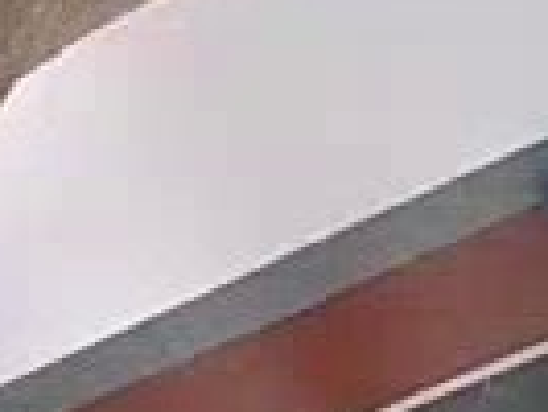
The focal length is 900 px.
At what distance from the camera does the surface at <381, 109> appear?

50.4 centimetres

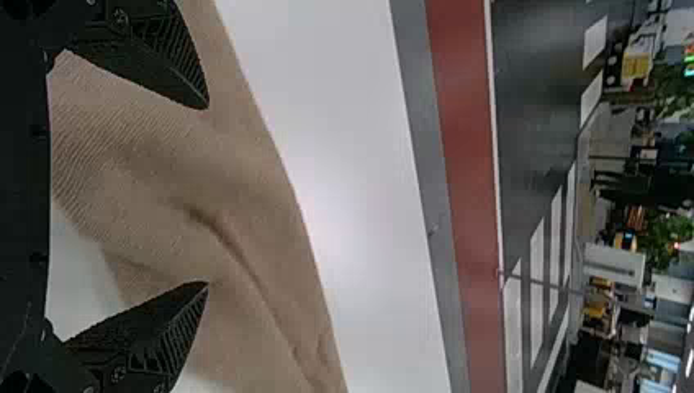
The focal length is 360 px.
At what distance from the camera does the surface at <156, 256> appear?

25.8 centimetres

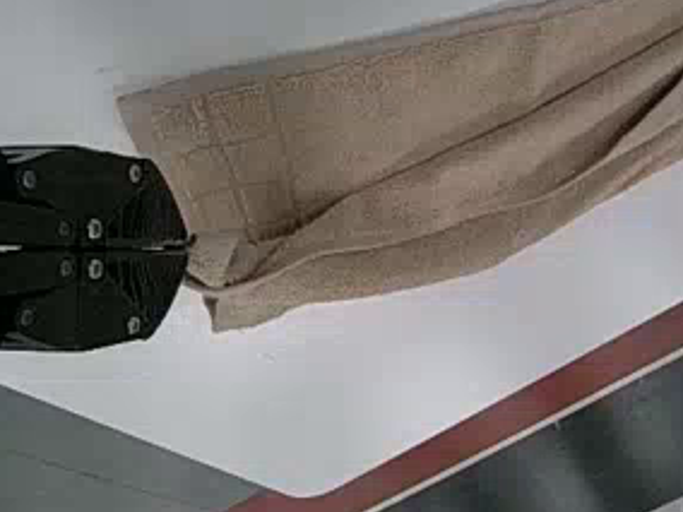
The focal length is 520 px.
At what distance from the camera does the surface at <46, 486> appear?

190.7 centimetres

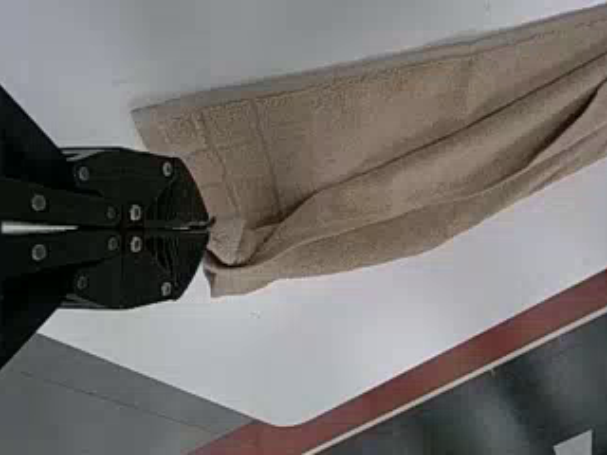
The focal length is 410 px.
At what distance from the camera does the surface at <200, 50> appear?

24.1 centimetres

